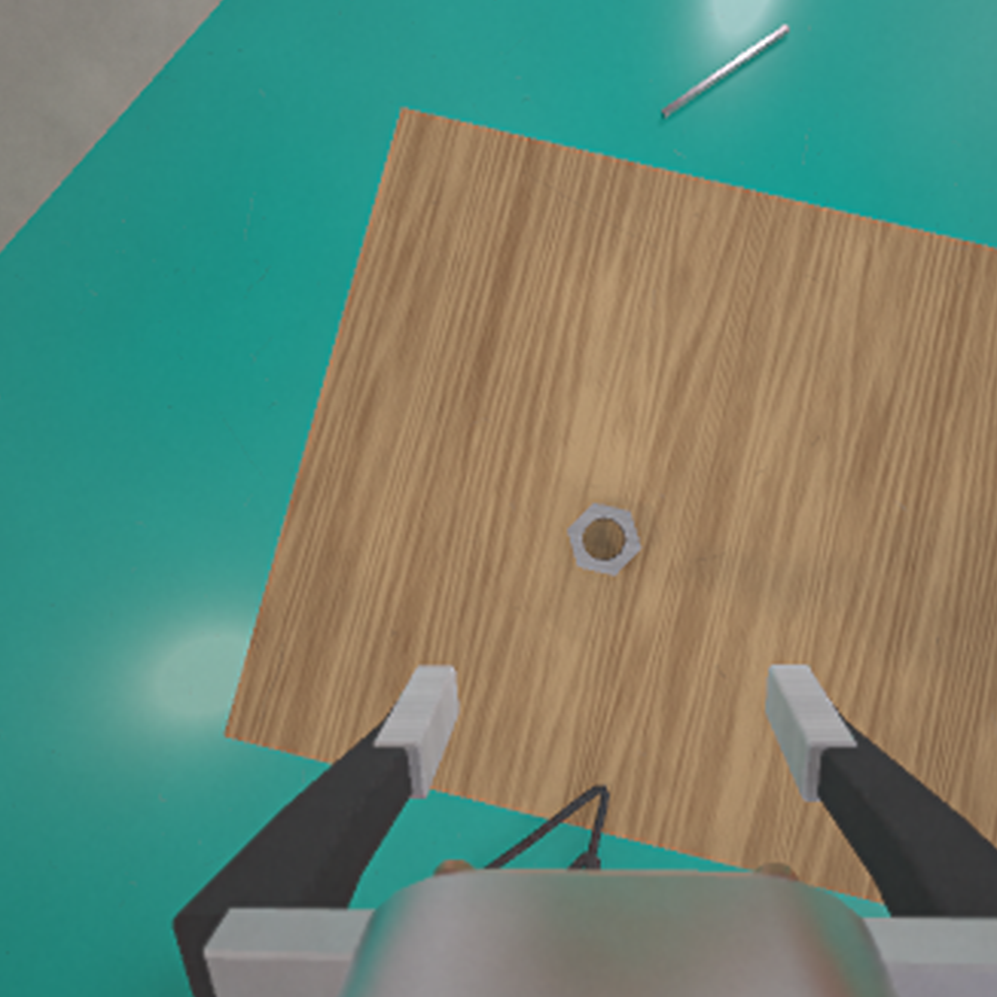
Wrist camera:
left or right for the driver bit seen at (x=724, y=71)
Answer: right
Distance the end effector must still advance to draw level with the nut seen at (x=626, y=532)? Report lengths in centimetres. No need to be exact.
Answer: 10
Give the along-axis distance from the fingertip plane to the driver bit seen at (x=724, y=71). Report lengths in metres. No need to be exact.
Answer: 0.18
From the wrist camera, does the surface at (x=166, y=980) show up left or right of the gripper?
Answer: left
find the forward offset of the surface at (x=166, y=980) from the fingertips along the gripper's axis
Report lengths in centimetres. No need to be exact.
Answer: 5
